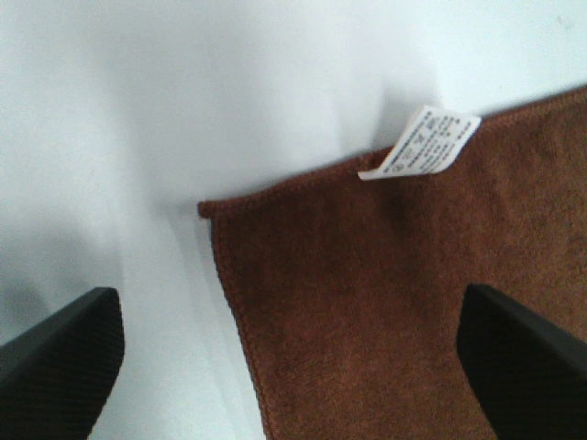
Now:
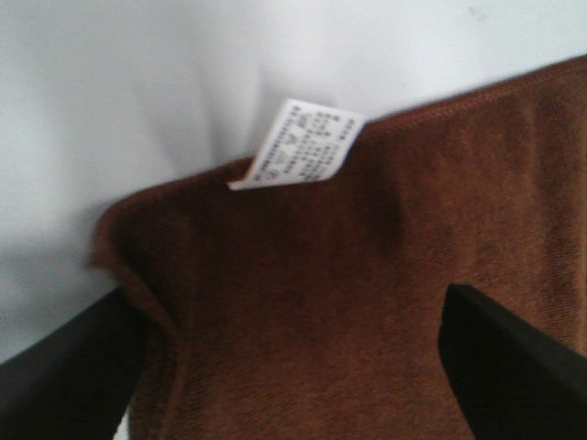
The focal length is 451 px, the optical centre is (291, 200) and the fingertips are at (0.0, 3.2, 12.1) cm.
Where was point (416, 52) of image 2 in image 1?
[512, 58]
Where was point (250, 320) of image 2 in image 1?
[373, 292]
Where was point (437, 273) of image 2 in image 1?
[533, 259]
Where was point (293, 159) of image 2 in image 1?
[417, 155]
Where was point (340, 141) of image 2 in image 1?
[457, 140]
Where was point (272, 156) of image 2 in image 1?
[402, 152]
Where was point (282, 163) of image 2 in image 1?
[408, 158]
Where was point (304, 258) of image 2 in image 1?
[418, 241]
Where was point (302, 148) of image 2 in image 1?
[426, 146]
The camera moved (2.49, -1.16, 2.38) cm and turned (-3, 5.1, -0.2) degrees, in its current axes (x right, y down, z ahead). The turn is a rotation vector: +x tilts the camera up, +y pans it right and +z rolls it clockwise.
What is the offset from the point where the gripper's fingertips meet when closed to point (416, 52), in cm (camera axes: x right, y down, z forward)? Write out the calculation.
In image 1: (512, 58)
Lens distortion: small
Without the rotation = (512, 58) rotated by (3, -5.1, 0.2) degrees = (468, 38)
Shift in x = 468 - 416 = 52 px
Pixels from centre = 468 - 291 = 177 px
Depth = (focal length · move right - pixels from centre · move ahead) / shift = (451 · 2.49 - 177 · 2.38) / 52 = (1122.99 - 421.26) / 52 = 701.73 / 52 = 13.5 cm
Right of the camera = (x - centre x) · depth / focal length = (416 - 291) · 13.5 / 451 = 3.7 cm
Down from the camera = (y - centre y) · depth / focal length = (52 - 200) · 13.5 / 451 = -4.4 cm
From the fingertips = (right, down, depth) - fingertips = (3.7, -4.4, 13.5) - (0.0, 3.2, 12.1) = (3.7, -7.6, 1.4) cm
Between the fingers? no
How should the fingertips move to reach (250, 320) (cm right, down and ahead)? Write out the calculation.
In image 1: (373, 292)
Lens distortion: small
Without the rotation = (373, 292) rotated by (3, -5.1, 0.2) degrees = (331, 267)
Shift in x = 331 - 250 = 81 px
Pixels from centre = 331 - 291 = 40 px
Depth = (focal length · move right - pixels from centre · move ahead) / shift = (451 · 2.49 - 40 · 2.38) / 81 = (1122.99 - 95.2) / 81 = 1027.79 / 81 = 12.7 cm
Right of the camera = (x - centre x) · depth / focal length = (250 - 291) · 12.7 / 451 = -1.2 cm
Down from the camera = (y - centre y) · depth / focal length = (320 - 200) · 12.7 / 451 = 3.4 cm
From the fingertips = (right, down, depth) - fingertips = (-1.2, 3.4, 12.7) - (0.0, 3.2, 12.1) = (-1.2, 0.2, 0.6) cm
Between the fingers? yes
